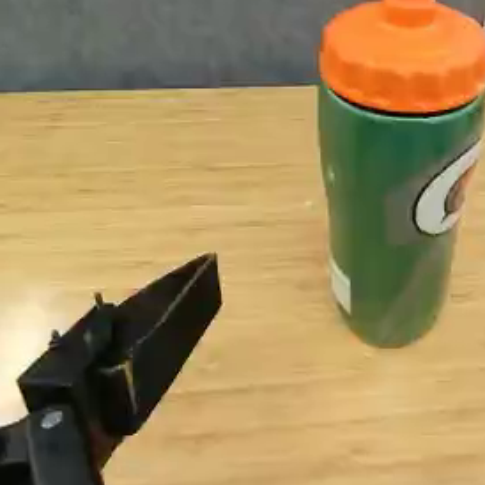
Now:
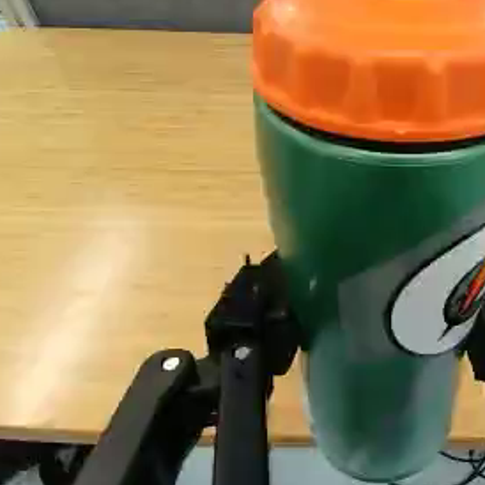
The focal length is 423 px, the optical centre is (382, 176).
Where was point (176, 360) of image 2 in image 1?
moved
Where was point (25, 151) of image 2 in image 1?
out of view
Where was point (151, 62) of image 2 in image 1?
out of view
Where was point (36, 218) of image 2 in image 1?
out of view
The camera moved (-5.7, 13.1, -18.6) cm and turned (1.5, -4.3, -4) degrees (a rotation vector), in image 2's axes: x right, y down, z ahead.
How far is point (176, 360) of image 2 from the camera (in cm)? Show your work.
In image 1: it moved, so can't triangulate
Depth ~ 12.1 cm
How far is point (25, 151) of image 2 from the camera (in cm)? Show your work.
In image 1: out of view, so can't triangulate
Depth ~ 46.1 cm
